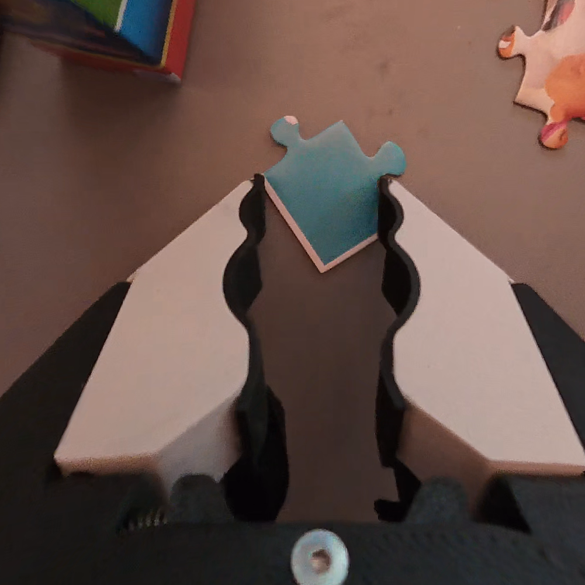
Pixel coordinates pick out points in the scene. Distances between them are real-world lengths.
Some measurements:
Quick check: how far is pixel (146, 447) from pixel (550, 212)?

142 millimetres.

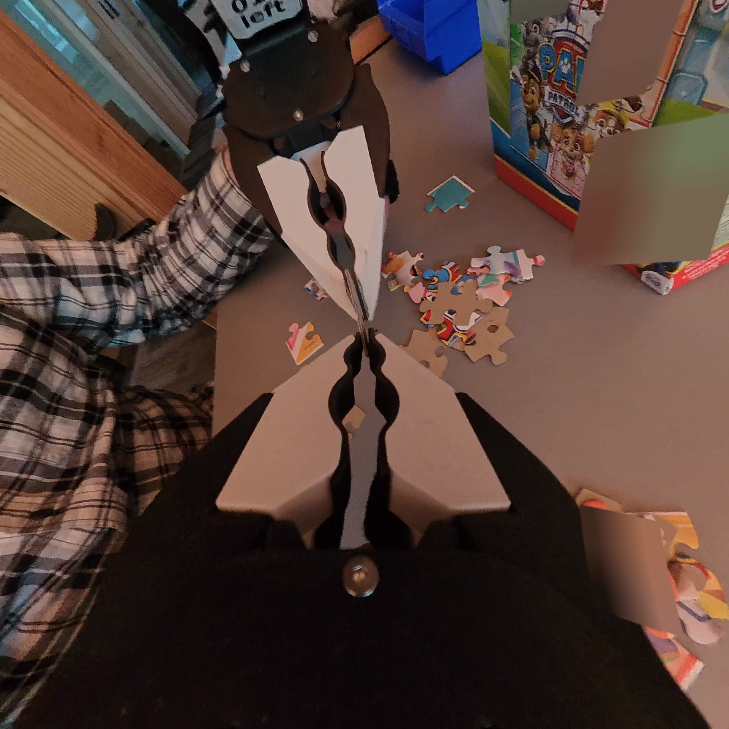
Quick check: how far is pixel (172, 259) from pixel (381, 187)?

304 millimetres.

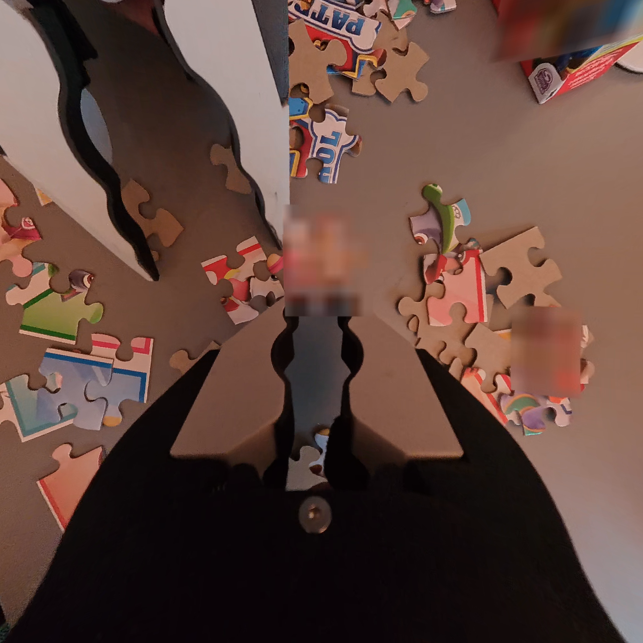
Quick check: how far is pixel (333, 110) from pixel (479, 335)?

148 millimetres.

